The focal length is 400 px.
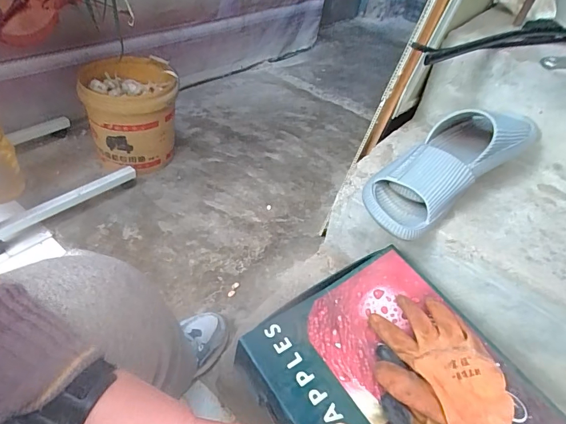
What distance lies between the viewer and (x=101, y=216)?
99.6 centimetres

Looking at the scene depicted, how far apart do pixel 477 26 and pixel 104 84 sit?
2.924ft

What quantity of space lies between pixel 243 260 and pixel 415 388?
0.56 m

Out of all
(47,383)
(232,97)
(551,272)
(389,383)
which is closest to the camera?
(47,383)

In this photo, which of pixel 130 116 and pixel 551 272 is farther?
pixel 130 116

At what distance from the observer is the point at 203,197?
43.35 inches

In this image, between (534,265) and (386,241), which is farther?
(386,241)

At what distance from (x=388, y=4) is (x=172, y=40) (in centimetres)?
141.0

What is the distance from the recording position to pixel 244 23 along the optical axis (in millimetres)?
1551

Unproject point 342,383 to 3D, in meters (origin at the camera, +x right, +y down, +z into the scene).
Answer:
(0.070, 0.205, 0.486)

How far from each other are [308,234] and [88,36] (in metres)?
0.84

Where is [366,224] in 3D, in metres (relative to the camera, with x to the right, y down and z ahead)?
(0.134, 0.021, 0.659)

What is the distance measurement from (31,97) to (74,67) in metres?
0.18

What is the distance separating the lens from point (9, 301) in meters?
0.25

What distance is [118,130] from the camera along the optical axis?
3.358 ft

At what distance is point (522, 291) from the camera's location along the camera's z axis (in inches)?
21.27

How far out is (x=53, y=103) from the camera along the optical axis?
1132 millimetres

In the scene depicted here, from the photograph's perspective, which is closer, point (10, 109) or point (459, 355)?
point (459, 355)

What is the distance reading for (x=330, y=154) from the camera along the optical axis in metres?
1.32

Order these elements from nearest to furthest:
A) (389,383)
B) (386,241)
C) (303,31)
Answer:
(389,383) < (386,241) < (303,31)

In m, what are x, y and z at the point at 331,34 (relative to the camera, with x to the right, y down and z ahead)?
(0.243, -0.901, 2.064)

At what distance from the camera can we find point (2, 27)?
95.1 cm

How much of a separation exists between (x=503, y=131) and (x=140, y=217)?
80.7cm
